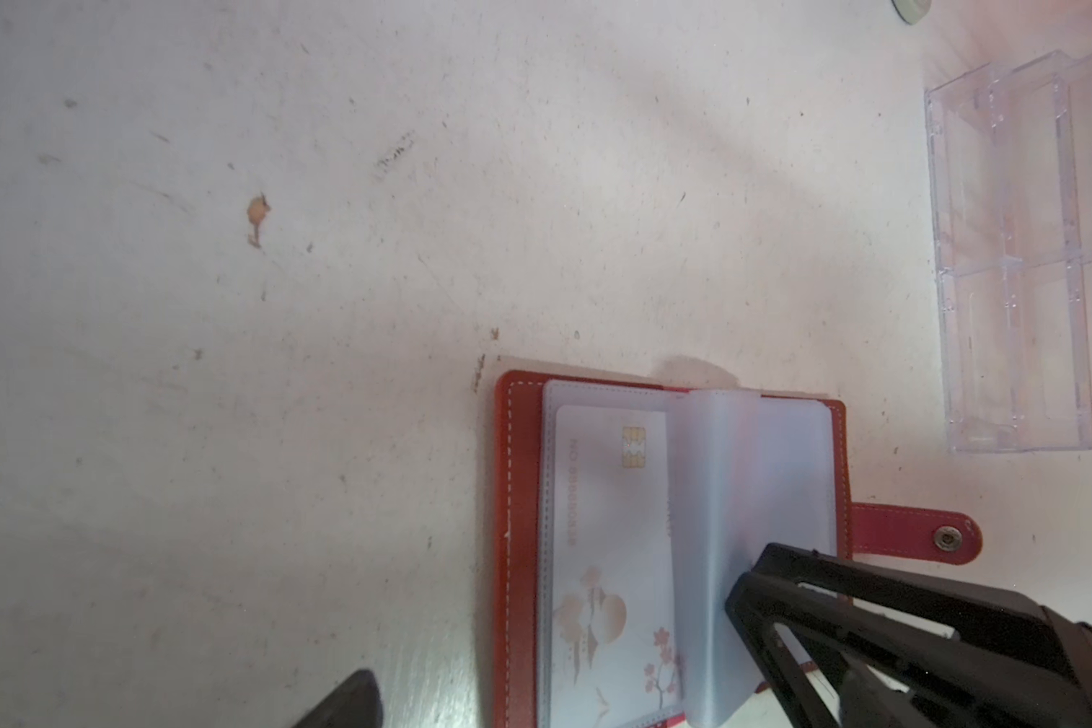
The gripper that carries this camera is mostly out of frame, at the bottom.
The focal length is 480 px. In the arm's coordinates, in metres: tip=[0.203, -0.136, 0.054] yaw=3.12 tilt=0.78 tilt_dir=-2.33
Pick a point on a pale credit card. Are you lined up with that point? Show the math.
Pale credit card: at (614, 665)
Going straight down, the gripper lands at: (524, 646)
Gap right in the picture ≈ 0.027 m
Gap up in the picture ≈ -0.009 m
Picture right, in the arm's axes = (cos(yaw), sin(yaw)) = (cos(3.12), sin(3.12)) = (-1.000, 0.022)
Picture up, in the arm's axes = (-sin(yaw), cos(yaw)) = (-0.022, -1.000)
Move = gap right × picture right + gap up × picture up = 0.027 × (-1.000, 0.022) + (-0.009) × (-0.022, -1.000) = (-0.027, 0.010) m
New position = tip + move = (0.203, -0.136) + (-0.027, 0.010) = (0.176, -0.126) m
Length of the move = √((-0.027)² + 0.010²) = 0.029 m
Lined up (within 0.02 m)? 0.029 ≥ 0.02, so no
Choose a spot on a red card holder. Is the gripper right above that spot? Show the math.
Red card holder: at (888, 530)
Going straight down, the gripper lands at: (524, 646)
Gap right in the picture ≈ 0.164 m
Gap up in the picture ≈ 0.019 m
Picture right, in the arm's axes = (cos(yaw), sin(yaw)) = (cos(3.12), sin(3.12)) = (-1.000, 0.022)
Picture up, in the arm's axes = (-sin(yaw), cos(yaw)) = (-0.022, -1.000)
Move = gap right × picture right + gap up × picture up = 0.164 × (-1.000, 0.022) + 0.019 × (-0.022, -1.000) = (-0.164, -0.015) m
New position = tip + move = (0.203, -0.136) + (-0.164, -0.015) = (0.039, -0.151) m
Length of the move = √((-0.164)² + (-0.015)²) = 0.165 m
Lined up (within 0.02 m)? 0.165 ≥ 0.02, so no
